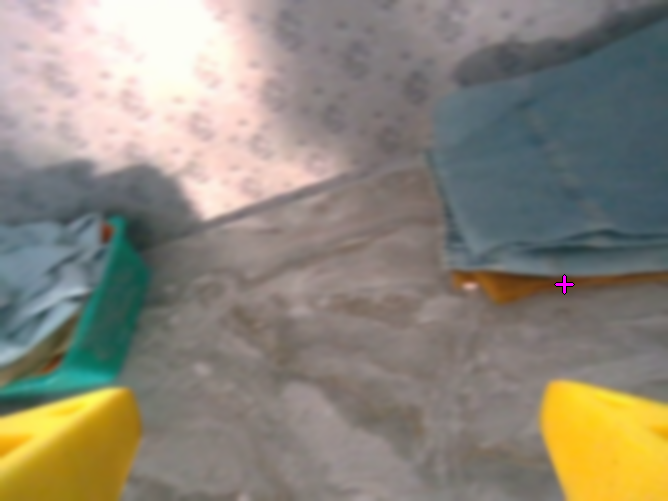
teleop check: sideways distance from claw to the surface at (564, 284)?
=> 8.6 inches to the right
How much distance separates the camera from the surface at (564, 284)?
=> about 15.1 inches
